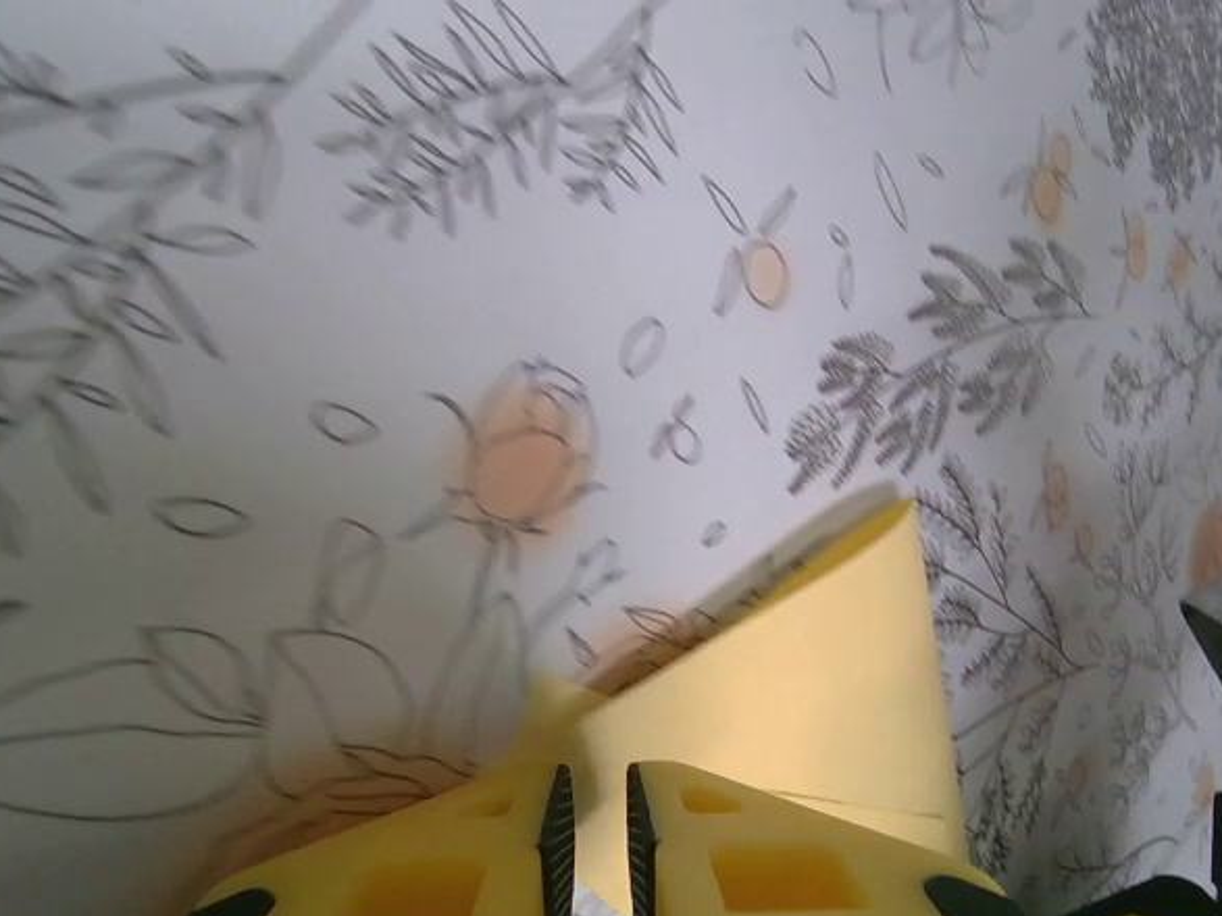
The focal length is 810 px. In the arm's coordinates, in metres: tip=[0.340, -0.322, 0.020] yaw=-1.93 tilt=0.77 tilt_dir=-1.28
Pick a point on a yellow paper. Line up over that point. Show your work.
Yellow paper: pixel (812, 706)
Spot straight below the gripper: (571, 785)
Error right in the image: about 0.044 m
Error up in the image: about 0.003 m
Image right, in the arm's axes = (cos(yaw), sin(yaw)) = (cos(-1.93), sin(-1.93)) = (-0.352, -0.936)
Image up, in the arm's axes = (-sin(yaw), cos(yaw)) = (0.936, -0.352)
Move = error right * image right + error up * image up = 0.044 * (-0.352, -0.936) + 0.003 * (0.936, -0.352) = (-0.013, -0.042) m
Goal = tip + move = (0.340, -0.322) + (-0.013, -0.042) = (0.327, -0.364) m
Distance to move = sqrt((-0.013)^2 + (-0.042)^2) = 0.044 m
Already lined up (within 0.02 m)? 0.044 >= 0.02, so no
